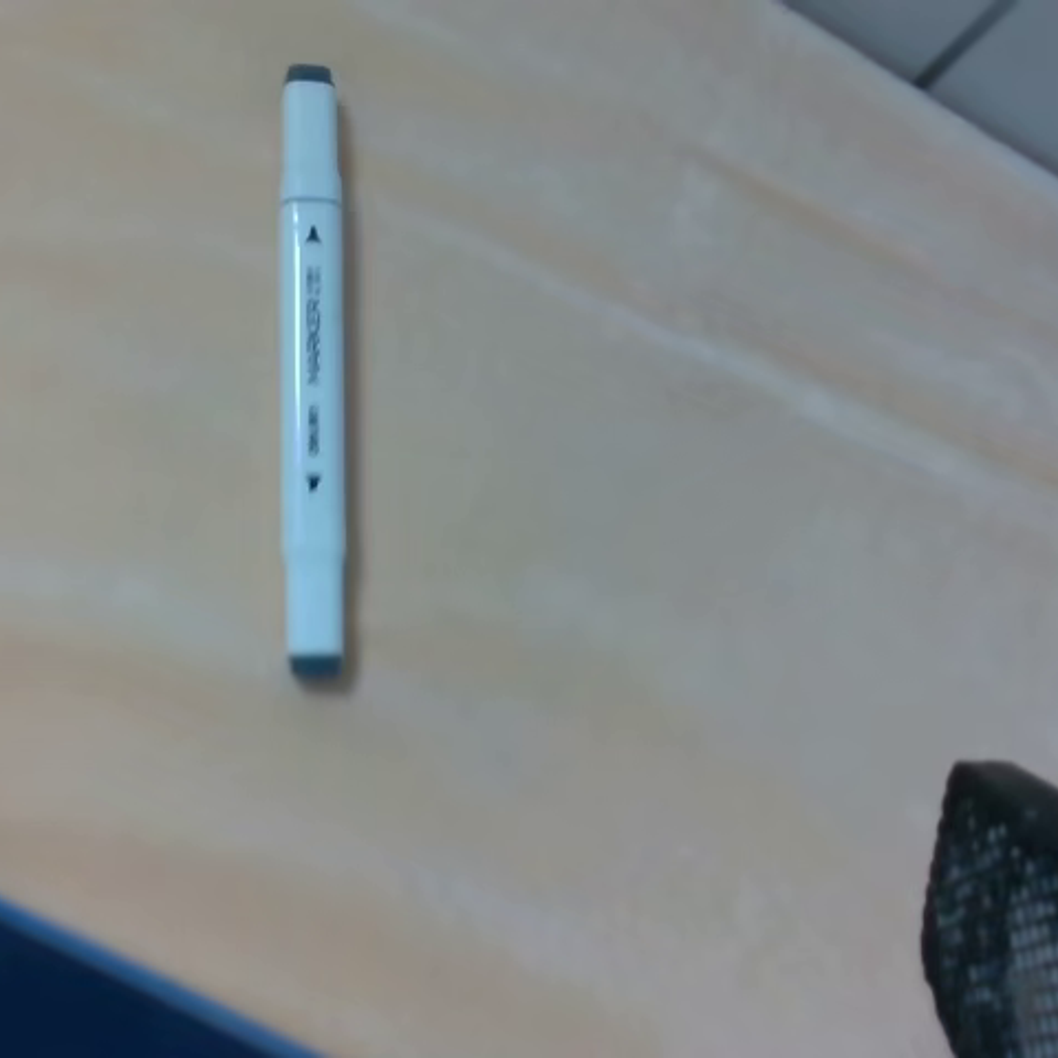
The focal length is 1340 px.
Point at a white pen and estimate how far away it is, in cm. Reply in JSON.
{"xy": [311, 192], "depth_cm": 33.3}
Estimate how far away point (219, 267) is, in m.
0.333
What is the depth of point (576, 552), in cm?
33.1
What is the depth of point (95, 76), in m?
0.338
